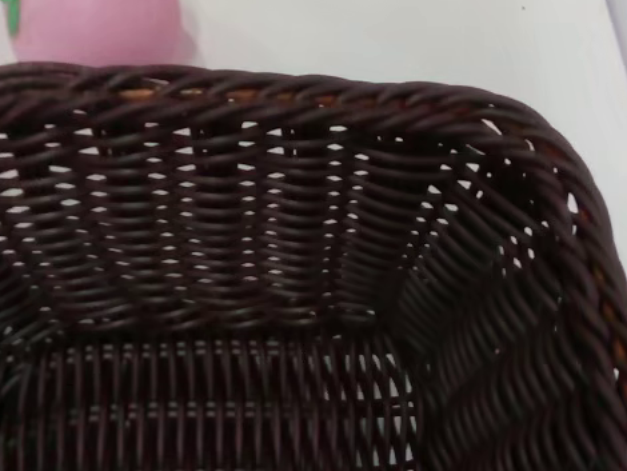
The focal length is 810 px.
The estimated distance from the surface at 335,392 to the surface at 44,83 is 6.0in.
Seen from the camera, the surface at 44,83 lies at a depth of 8.7in.
Looking through the camera, the surface at 335,392 is about 12.0in away.
From the lens, the surface at 126,182 is about 9.5in away.
The surface at 472,63 is at a depth of 15.3in.
As far as I can tell, the surface at 304,3 is 15.2in from the camera.
